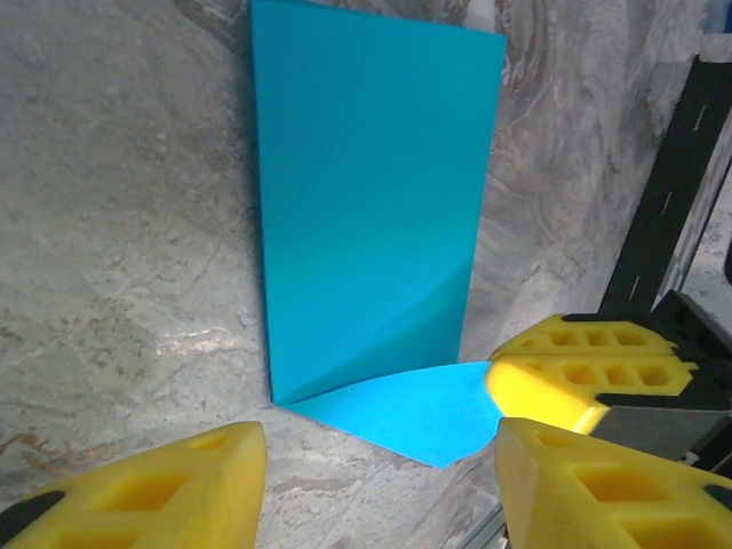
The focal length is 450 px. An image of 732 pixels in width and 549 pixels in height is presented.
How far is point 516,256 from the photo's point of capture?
0.760 ft

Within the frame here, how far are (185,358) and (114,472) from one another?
3.6 centimetres

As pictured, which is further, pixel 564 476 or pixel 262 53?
pixel 262 53

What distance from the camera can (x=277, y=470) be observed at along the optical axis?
0.140m

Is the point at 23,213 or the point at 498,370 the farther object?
the point at 498,370

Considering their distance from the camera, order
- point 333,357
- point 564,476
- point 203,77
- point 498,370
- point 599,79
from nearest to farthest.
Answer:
1. point 564,476
2. point 203,77
3. point 333,357
4. point 498,370
5. point 599,79

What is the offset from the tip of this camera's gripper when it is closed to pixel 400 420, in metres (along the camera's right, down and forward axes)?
(0.010, 0.023, 0.086)

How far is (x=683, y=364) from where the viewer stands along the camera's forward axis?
0.153m

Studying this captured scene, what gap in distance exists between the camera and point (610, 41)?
9.42 inches

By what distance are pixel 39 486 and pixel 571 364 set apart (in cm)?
15.2

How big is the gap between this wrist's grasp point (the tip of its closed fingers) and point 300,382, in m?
0.046

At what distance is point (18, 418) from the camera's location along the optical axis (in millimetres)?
81

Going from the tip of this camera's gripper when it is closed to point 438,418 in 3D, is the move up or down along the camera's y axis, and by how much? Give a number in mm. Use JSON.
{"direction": "down", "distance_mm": 25}

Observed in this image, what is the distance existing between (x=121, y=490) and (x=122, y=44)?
7.3 centimetres

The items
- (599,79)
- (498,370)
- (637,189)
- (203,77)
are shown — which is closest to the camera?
(203,77)

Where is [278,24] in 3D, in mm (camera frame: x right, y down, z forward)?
(-19, -52, 93)

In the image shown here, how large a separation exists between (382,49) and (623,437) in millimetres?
138

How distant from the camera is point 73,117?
0.073 meters

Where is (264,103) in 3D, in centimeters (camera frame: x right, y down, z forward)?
(-2.3, -3.7, 9.7)

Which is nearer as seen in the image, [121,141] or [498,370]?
[121,141]

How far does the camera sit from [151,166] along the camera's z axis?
8.5 cm

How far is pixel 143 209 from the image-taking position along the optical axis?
3.38 inches

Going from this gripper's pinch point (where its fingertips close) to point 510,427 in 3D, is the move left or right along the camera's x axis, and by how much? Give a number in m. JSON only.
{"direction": "right", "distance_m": 0.025}

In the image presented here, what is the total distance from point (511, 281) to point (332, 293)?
0.138 m

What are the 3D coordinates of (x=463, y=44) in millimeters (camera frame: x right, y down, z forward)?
(29, -72, 138)

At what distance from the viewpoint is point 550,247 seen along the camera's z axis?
0.876ft

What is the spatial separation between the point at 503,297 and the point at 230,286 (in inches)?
6.53
